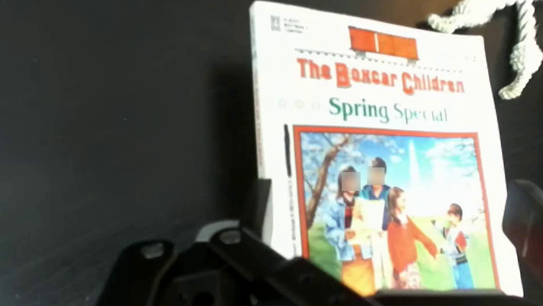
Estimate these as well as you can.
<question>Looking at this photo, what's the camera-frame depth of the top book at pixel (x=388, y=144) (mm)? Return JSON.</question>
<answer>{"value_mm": 199}</answer>
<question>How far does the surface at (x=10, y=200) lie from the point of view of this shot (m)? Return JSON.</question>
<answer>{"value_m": 0.171}</answer>
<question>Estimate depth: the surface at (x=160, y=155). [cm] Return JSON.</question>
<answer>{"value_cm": 19.7}</answer>
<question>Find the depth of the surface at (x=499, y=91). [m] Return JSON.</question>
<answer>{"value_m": 0.302}</answer>
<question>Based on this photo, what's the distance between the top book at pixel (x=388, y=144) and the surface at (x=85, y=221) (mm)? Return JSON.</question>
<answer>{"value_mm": 134}</answer>
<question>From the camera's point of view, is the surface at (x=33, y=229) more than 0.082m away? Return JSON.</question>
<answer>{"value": true}</answer>
